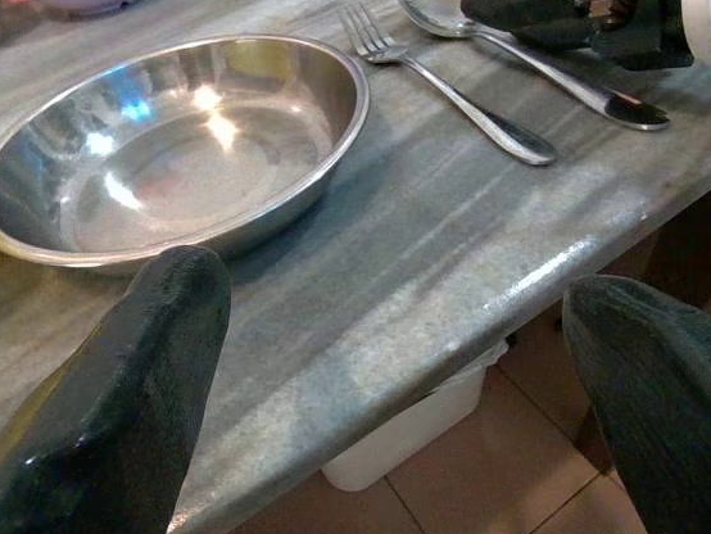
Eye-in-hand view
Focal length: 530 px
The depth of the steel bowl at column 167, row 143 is 24.2 centimeters.
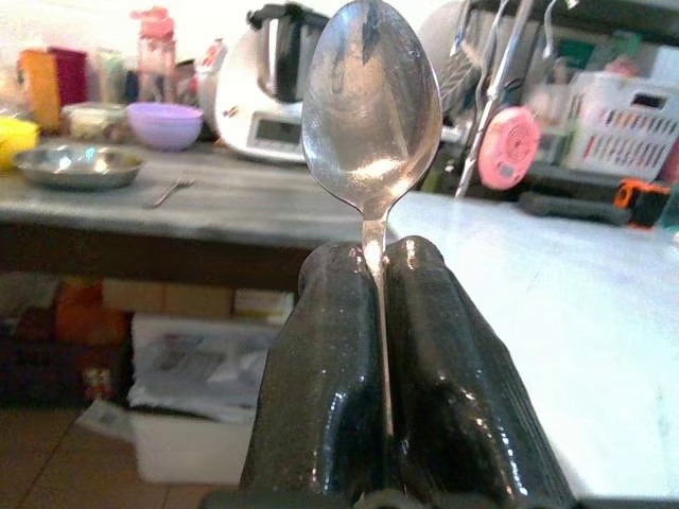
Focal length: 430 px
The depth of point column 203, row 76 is 99.6 centimeters.
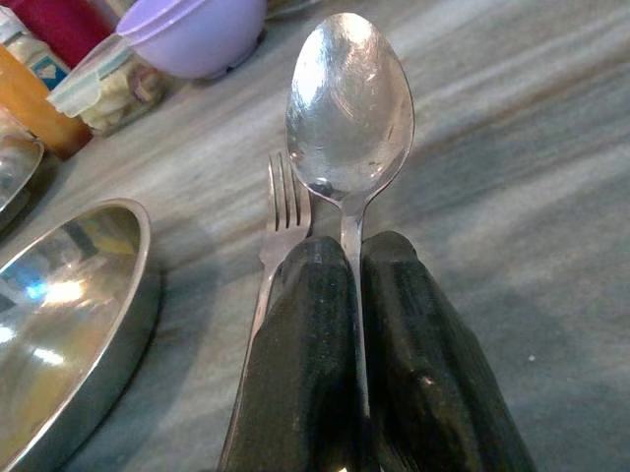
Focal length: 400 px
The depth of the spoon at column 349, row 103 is 12.1 centimeters.
